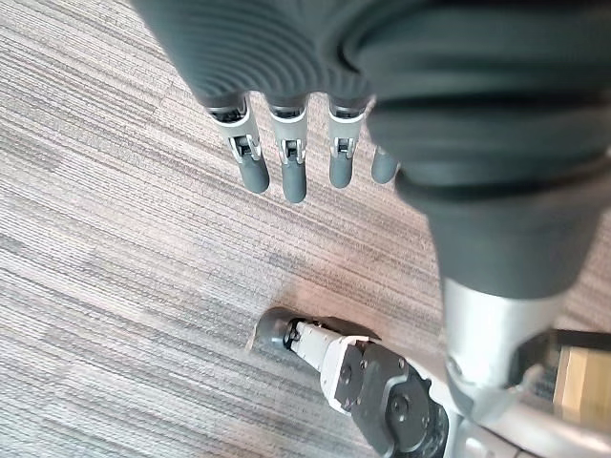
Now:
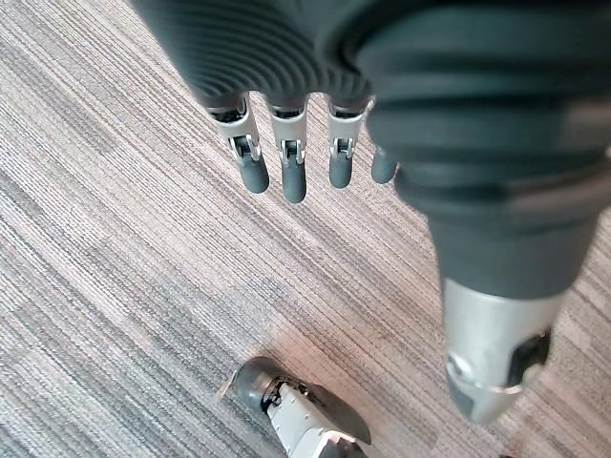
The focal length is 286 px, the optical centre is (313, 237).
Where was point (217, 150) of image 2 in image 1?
[162, 129]
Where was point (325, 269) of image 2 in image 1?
[307, 216]
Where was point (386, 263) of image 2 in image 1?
[364, 193]
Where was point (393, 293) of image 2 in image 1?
[376, 218]
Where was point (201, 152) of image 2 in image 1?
[148, 136]
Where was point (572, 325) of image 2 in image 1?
hidden
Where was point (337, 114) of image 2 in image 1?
on the gripper
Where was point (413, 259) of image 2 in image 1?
hidden
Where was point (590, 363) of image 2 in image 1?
hidden
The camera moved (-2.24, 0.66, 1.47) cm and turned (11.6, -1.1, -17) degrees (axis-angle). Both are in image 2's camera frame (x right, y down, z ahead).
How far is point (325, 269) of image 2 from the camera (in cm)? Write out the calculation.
Match in image 1: (307, 216)
Lens distortion: small
With the camera's turn undone = (307, 216) rotated by (-11.6, 1.1, 17) degrees = (310, 273)
Parallax in x = 310 - 325 = -15 px
Pixels from centre = 310 - 313 = -3 px
Depth = (focal length * move right - pixels from centre * move ahead) / parallax = (286 * (-2.24) - (-3) * 1.47) / (-15) = (-640.64 - (-4.41)) / (-15) = -636.23 / (-15) = 42.4 cm
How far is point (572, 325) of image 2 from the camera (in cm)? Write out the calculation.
Match in image 1: hidden, so can't triangulate
Depth by eye ~ 47.8 cm
